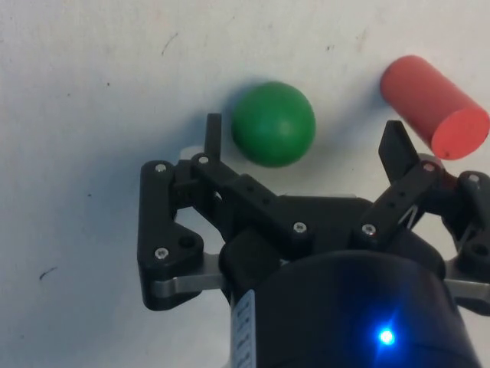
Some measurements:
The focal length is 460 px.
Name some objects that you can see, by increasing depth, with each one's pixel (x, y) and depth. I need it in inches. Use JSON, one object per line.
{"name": "red cylinder", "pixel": [449, 122], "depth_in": 8.3}
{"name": "green ball", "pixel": [273, 125], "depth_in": 8.8}

